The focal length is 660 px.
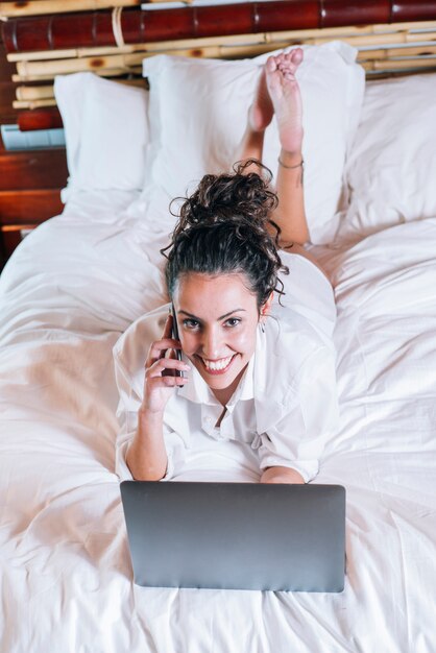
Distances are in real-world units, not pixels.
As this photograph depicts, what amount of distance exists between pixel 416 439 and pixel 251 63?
1401 millimetres

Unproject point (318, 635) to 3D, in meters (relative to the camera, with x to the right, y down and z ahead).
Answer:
(0.14, 0.42, 0.89)

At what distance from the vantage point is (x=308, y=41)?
220 centimetres

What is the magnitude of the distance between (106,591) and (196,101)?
1.53 metres

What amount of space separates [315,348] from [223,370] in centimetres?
23

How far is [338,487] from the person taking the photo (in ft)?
2.78

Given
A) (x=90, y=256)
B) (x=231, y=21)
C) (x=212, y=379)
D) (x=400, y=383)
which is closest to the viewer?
(x=212, y=379)

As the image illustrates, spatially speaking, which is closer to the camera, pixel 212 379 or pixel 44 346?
pixel 212 379

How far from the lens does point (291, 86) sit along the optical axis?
1.71 meters

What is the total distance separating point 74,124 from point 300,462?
1576 millimetres

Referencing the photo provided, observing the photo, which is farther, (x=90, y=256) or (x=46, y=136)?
(x=46, y=136)

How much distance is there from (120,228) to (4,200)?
0.86 m

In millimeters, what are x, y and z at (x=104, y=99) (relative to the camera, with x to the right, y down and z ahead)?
(-378, -758, 2189)

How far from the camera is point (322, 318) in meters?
1.41

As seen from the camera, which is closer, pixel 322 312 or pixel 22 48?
pixel 322 312

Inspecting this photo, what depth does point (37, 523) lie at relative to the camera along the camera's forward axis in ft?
3.50

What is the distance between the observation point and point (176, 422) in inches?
48.5

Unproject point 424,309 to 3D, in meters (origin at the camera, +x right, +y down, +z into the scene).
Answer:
(0.47, -0.04, 1.50)

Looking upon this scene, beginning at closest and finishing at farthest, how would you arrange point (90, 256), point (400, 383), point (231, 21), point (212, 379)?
1. point (212, 379)
2. point (400, 383)
3. point (90, 256)
4. point (231, 21)

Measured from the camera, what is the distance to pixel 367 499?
3.53 feet

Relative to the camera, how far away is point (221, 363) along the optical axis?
1.08 m

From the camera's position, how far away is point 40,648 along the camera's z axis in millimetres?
908

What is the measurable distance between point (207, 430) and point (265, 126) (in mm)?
969
